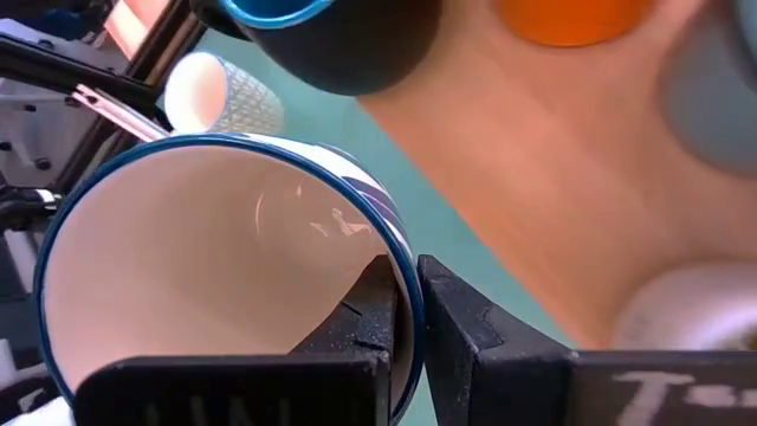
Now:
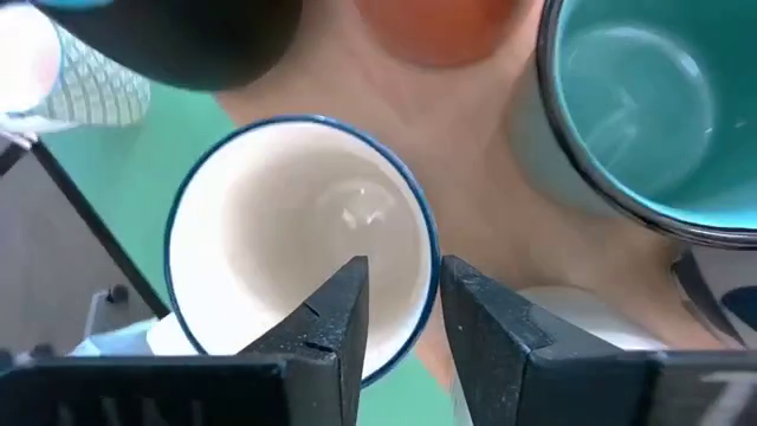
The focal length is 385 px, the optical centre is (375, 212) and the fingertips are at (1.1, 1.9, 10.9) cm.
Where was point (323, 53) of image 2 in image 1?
[458, 50]
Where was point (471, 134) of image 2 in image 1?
[618, 109]
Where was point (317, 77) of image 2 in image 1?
[453, 73]
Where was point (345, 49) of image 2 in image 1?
[479, 42]
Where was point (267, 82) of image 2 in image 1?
[407, 84]
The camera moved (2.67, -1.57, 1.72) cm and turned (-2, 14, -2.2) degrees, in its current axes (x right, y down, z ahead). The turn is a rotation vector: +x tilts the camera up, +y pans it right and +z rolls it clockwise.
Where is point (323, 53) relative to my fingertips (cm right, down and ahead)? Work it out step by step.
Match in image 1: (458, 50)
Lens distortion: small
Corrected for the turn = (458, 50) rotated by (2, -14, 2.2) degrees = (370, 40)
Disparity in x = 370 - 323 = 47 px
Pixels from centre = 370 - 375 = -5 px
Depth = (focal length × move right - pixels from centre × move ahead) / disparity = (385 × 2.67 - (-5) × 1.72) / 47 = (1027.95 - (-8.6)) / 47 = 1036.55 / 47 = 22.1 cm
Right of the camera = (x - centre x) × depth / focal length = (323 - 375) × 22.1 / 385 = -3.0 cm
Down from the camera = (y - centre y) × depth / focal length = (53 - 212) × 22.1 / 385 = -9.1 cm
From the fingertips = (right, down, depth) - fingertips = (-3.0, -9.1, 22.1) - (1.1, 1.9, 10.9) = (-4.1, -11.0, 11.2) cm
Would closing now pinch that exact spot? no
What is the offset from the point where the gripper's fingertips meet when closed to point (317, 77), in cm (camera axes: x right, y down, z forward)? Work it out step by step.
Match in image 1: (453, 73)
Lens distortion: small
Corrected for the turn = (453, 73) rotated by (2, -14, 2.2) degrees = (364, 62)
Disparity in x = 364 - 317 = 47 px
Pixels from centre = 364 - 375 = -11 px
Depth = (focal length × move right - pixels from centre × move ahead) / disparity = (385 × 2.67 - (-11) × 1.72) / 47 = (1027.95 - (-18.92)) / 47 = 1046.87 / 47 = 22.3 cm
Right of the camera = (x - centre x) × depth / focal length = (317 - 375) × 22.3 / 385 = -3.4 cm
Down from the camera = (y - centre y) × depth / focal length = (77 - 212) × 22.3 / 385 = -7.8 cm
From the fingertips = (right, down, depth) - fingertips = (-3.4, -7.8, 22.3) - (1.1, 1.9, 10.9) = (-4.5, -9.7, 11.4) cm
Would closing now pinch that exact spot? no
